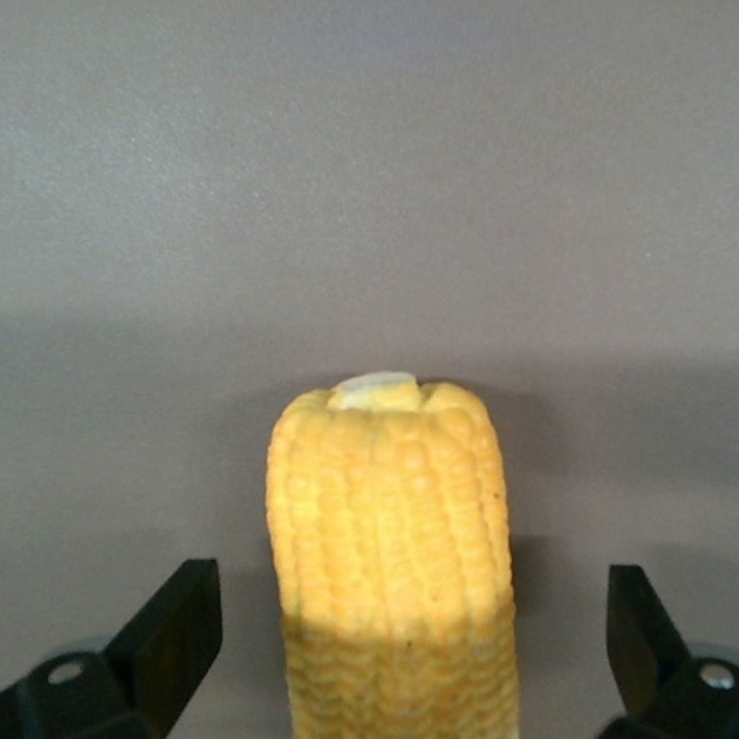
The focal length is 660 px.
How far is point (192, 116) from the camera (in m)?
0.156
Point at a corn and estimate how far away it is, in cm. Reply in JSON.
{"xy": [384, 480], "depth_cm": 12.2}
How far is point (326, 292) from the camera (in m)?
0.160
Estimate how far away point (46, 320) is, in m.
0.161
